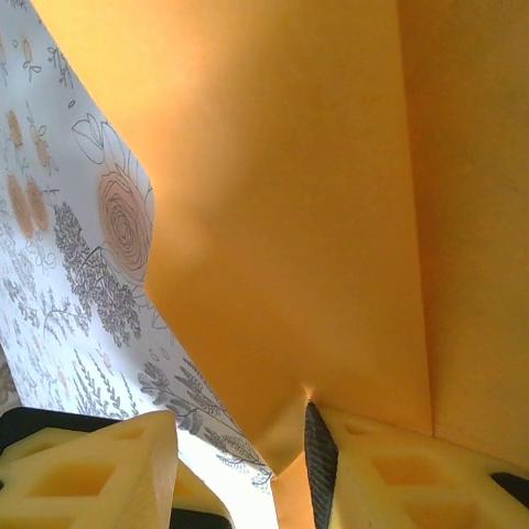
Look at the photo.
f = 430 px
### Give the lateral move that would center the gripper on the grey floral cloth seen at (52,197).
3.5 in to the left, roughly.

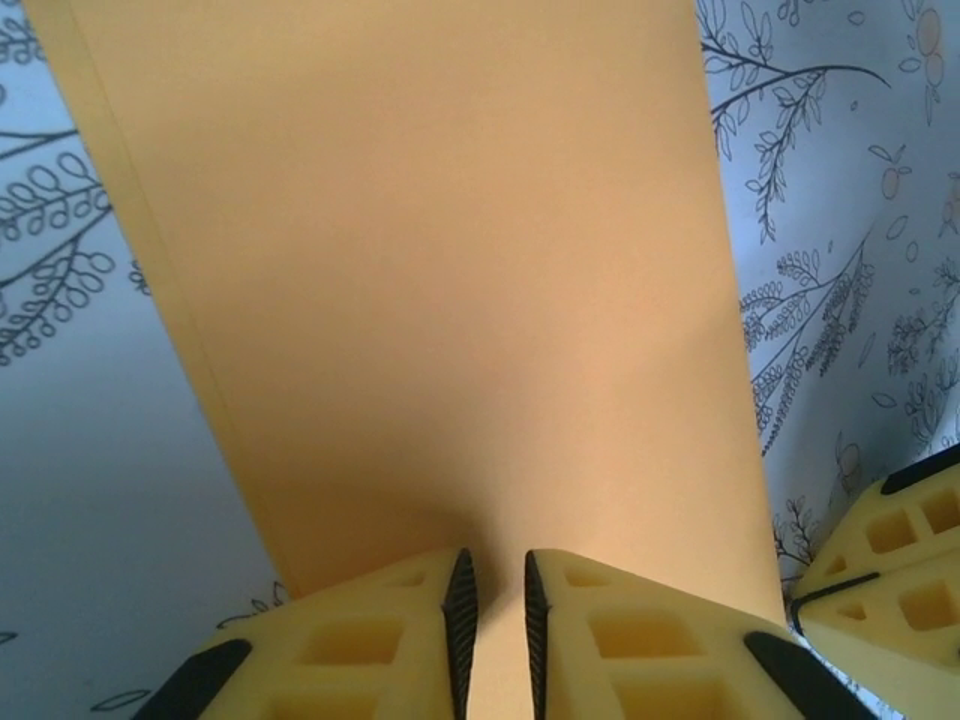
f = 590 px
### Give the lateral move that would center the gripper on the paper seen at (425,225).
0.4 in to the left, roughly.

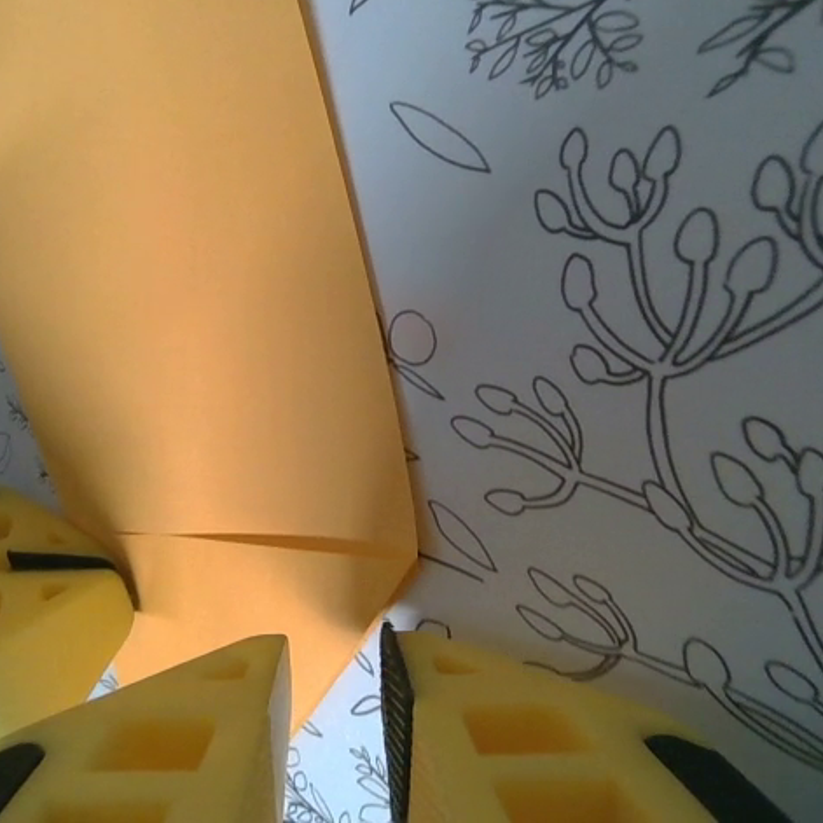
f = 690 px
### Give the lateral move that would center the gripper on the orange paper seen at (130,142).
1.3 in to the left, roughly.

